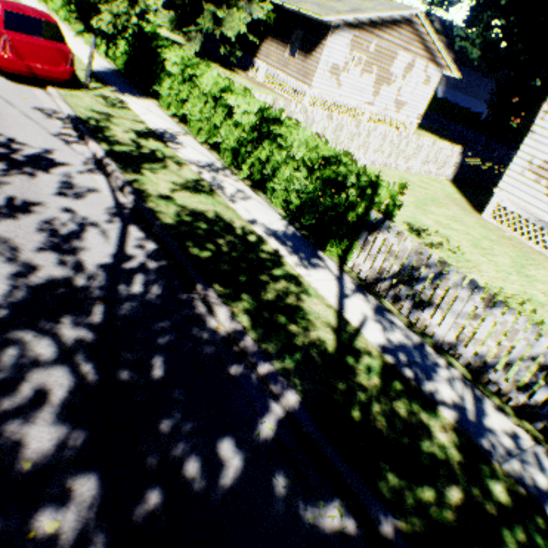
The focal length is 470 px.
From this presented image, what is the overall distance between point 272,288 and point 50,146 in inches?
226

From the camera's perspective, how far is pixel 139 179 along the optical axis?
9536 mm

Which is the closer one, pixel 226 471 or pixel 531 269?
pixel 226 471

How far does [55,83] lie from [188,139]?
3.78 metres

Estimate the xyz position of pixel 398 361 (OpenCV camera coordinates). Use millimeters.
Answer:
(1841, 1294, 6897)

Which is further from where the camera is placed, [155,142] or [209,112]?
[209,112]

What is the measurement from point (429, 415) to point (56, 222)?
6.04m

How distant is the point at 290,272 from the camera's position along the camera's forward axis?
8208 millimetres

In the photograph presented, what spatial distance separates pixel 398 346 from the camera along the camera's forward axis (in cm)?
727

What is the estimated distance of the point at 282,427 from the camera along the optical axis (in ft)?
16.9

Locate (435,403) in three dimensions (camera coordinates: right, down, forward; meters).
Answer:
(2.18, 1.76, 6.27)

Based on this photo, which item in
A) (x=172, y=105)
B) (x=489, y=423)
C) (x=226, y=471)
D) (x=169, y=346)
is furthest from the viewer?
(x=172, y=105)

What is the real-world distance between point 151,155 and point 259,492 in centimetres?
857

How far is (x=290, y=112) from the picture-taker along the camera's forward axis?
15.3 meters

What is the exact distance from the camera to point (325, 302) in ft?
25.3

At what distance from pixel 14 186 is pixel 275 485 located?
6.37 metres

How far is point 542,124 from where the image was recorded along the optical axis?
15.9 meters

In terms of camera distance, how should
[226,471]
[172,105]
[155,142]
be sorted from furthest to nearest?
[172,105] > [155,142] > [226,471]

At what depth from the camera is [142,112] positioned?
13.9m

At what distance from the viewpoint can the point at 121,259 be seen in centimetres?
701

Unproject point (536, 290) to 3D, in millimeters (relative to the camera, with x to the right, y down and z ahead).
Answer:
(7037, 448, 12417)

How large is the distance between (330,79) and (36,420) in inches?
1028
